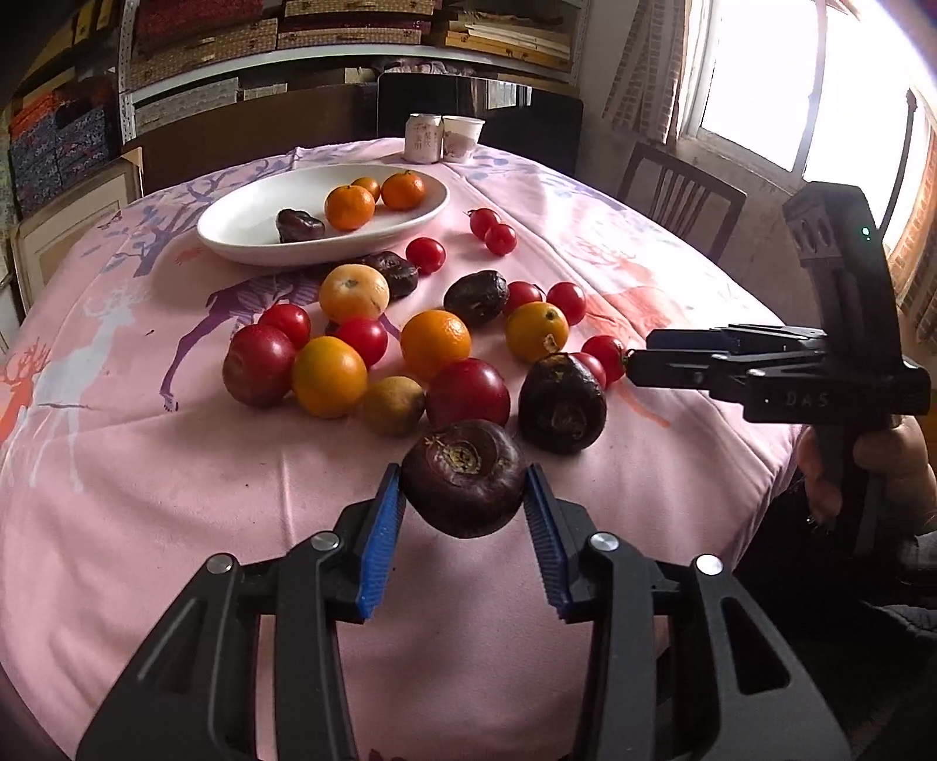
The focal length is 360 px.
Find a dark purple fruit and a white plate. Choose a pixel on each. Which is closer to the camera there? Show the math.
Dark purple fruit: at (466, 477), depth ≈ 10.7 cm
White plate: at (246, 220), depth ≈ 30.7 cm
Compare the depths: 10.7 < 30.7
Closer: dark purple fruit
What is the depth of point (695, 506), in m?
0.143
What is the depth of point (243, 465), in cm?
14.5
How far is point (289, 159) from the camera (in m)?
0.509
